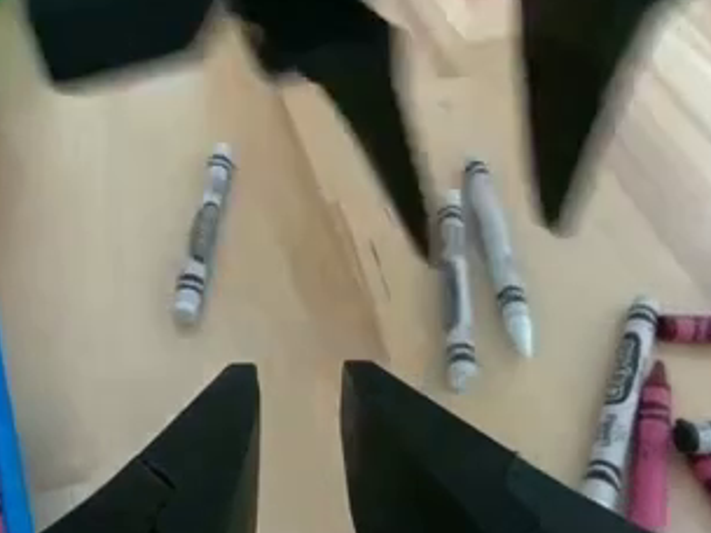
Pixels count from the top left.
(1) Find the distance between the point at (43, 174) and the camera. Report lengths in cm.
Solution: 28.0
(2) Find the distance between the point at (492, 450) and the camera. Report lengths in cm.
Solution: 8.0
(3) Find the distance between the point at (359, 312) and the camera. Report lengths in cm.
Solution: 25.2
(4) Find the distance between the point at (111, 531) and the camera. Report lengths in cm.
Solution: 5.8
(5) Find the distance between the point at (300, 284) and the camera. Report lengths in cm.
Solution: 25.7
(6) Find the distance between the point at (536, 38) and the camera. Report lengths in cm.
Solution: 20.1
